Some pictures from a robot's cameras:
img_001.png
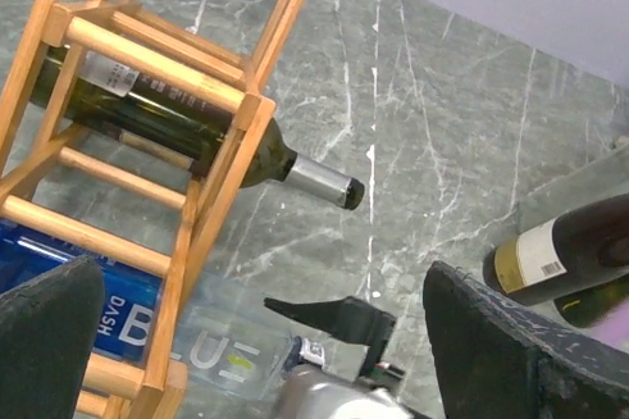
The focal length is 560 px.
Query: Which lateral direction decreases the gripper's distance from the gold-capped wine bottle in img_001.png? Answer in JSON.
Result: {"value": "right"}
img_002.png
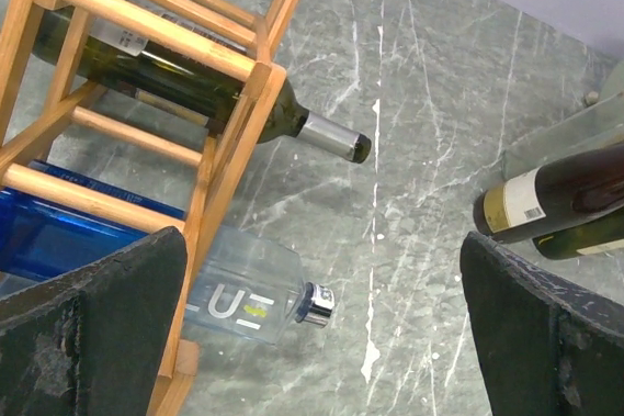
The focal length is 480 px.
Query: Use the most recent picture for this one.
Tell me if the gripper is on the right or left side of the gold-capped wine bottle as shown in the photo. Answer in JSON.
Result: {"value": "right"}
